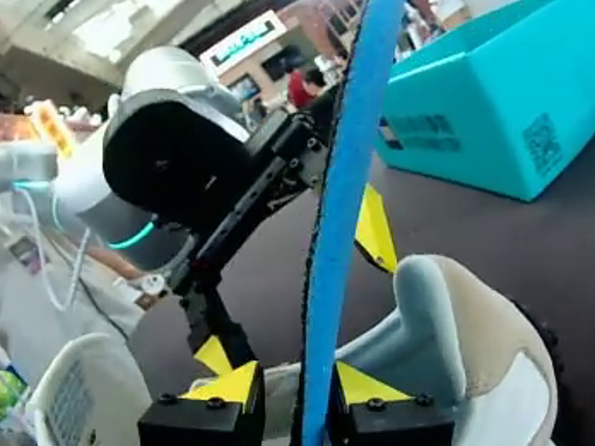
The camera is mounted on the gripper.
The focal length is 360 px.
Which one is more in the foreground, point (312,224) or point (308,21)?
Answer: point (312,224)
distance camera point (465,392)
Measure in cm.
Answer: 8.2
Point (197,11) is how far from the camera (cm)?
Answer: 615.7
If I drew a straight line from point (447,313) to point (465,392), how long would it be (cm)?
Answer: 2.3
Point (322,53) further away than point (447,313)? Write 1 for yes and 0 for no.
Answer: 1
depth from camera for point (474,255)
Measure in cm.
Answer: 27.4
